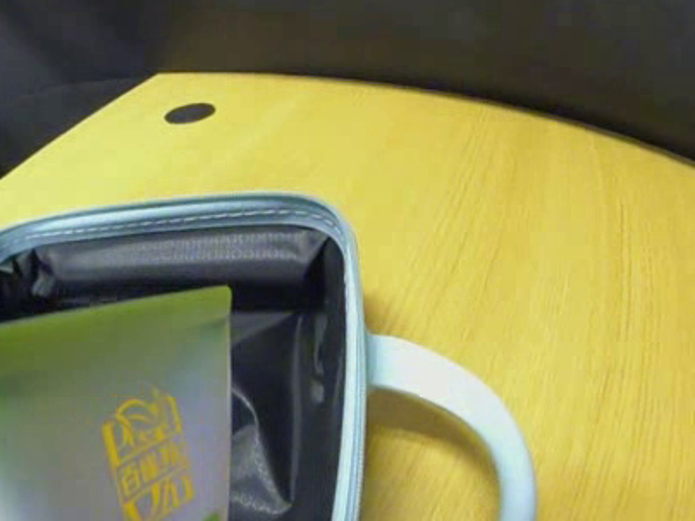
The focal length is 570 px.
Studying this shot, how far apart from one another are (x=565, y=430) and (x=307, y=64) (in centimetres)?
52.9

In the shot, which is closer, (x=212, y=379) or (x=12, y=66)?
(x=212, y=379)

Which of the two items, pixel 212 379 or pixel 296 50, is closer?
pixel 212 379

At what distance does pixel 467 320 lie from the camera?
33.9cm

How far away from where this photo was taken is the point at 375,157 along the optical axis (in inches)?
19.90

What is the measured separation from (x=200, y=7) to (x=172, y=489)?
665mm

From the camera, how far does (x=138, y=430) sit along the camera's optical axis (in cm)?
6.8

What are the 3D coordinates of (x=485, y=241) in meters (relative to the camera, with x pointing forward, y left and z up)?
(0.404, -0.104, 0.020)

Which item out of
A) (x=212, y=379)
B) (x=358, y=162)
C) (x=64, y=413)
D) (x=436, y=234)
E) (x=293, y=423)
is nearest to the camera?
(x=64, y=413)

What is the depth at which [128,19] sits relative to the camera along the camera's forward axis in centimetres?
63.0

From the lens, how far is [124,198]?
47.0 centimetres

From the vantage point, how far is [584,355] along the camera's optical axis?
319 millimetres

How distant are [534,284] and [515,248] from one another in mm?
41

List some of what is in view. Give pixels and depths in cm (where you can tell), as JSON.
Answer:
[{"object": "white handle", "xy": [513, 504], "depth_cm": 19.7}, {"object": "counter", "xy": [668, 418]}, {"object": "open suitcase", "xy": [288, 451], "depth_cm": 22.4}]

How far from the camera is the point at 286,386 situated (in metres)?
0.255

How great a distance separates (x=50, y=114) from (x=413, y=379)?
78.3 cm

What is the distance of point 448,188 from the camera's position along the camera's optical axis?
462 millimetres

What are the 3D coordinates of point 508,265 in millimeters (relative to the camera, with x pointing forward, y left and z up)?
(383, -115, 2)
